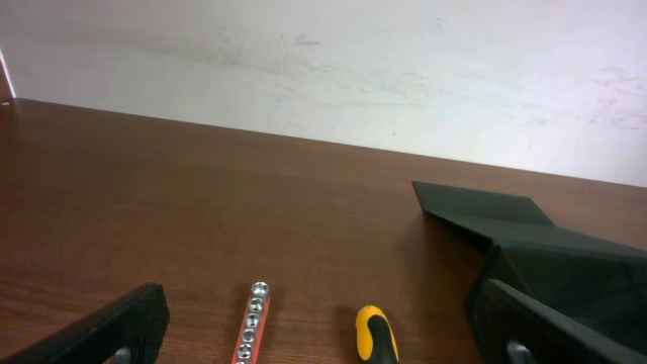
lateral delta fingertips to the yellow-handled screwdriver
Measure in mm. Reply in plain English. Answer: Compared with the fingertips, the yellow-handled screwdriver sits off to the side by 39mm right.
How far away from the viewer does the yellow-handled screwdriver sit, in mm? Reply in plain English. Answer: From the lens, the yellow-handled screwdriver is about 243mm away.
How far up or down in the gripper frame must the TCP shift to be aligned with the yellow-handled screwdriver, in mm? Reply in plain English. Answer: Measured in the wrist cam image, the yellow-handled screwdriver's vertical distance from the end effector's aim line is 139mm down.
